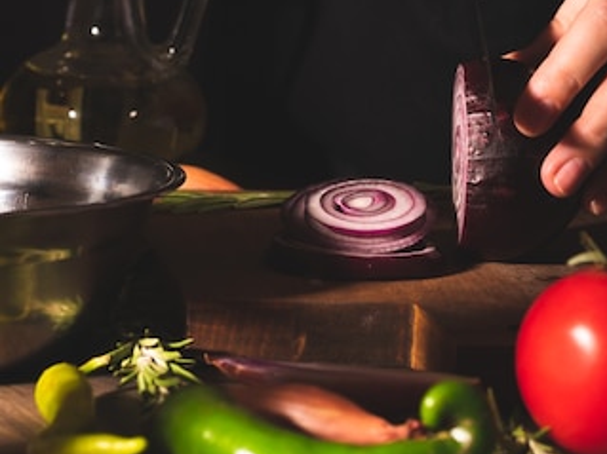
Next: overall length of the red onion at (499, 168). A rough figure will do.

9 centimeters

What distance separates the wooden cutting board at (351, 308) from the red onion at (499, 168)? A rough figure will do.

11 centimeters

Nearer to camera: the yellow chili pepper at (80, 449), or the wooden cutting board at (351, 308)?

the yellow chili pepper

